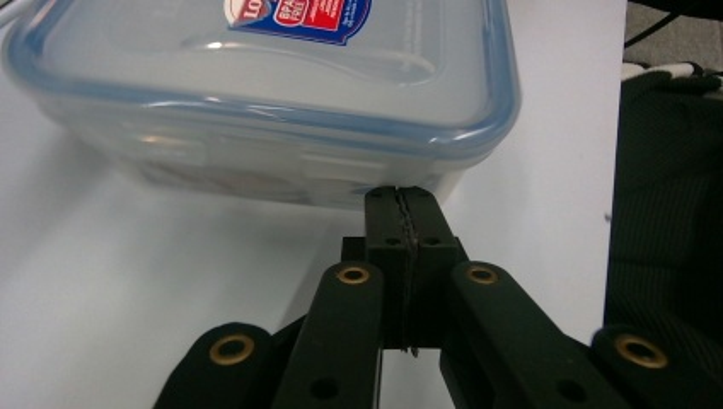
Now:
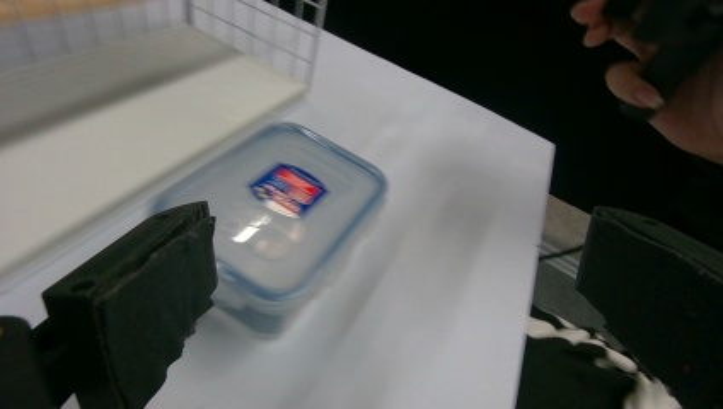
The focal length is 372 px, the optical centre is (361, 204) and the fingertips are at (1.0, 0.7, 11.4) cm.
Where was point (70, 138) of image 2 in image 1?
out of view
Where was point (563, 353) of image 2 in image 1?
[658, 88]
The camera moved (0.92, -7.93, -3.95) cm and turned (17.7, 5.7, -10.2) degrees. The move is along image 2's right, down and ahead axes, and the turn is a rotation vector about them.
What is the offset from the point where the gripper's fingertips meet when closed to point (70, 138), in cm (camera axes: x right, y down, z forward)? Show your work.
Match in image 1: out of view, so can't triangulate
Depth ≈ 24.1 cm
Right of the camera ≈ -19.1 cm
Down from the camera ≈ -4.3 cm
From the fingertips = (right, down, depth) − fingertips = (-19.1, -4.3, 24.1) − (1.0, 0.7, 11.4) = (-20.1, -5.0, 12.7) cm
Between the fingers? no
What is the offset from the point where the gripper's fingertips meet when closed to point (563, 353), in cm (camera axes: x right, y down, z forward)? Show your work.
Match in image 1: (658, 88)
Lens distortion: small
Corrected for the turn = (658, 88) rotated by (-17.7, -5.7, 10.2) degrees = (600, 255)
Shift in y = 255 − 353 = -98 px
Pixels from centre = 255 − 204 = 51 px
Depth = (focal length × move down − pixels from centre × move ahead) ÷ shift = (372 × (-7.93) − 51 × (-3.95)) ÷ (-98) = (-2949.96 − (-201.45)) ÷ (-98) = -2748.51 ÷ (-98) = 28.0 cm
Right of the camera ≈ 15.3 cm
Down from the camera ≈ 11.4 cm
From the fingertips = (right, down, depth) − fingertips = (15.3, 11.4, 28.0) − (1.0, 0.7, 11.4) = (14.3, 10.7, 16.6) cm
Between the fingers? no
